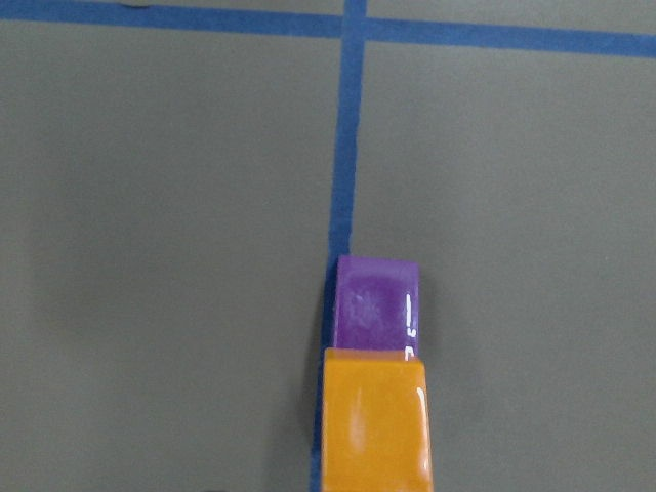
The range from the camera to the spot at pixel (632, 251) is 20 centimeters.
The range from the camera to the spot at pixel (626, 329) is 20 centimeters.
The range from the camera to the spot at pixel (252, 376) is 20 centimeters.
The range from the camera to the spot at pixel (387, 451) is 14 centimeters.
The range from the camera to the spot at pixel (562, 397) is 20 centimeters.
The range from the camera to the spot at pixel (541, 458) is 20 centimeters.
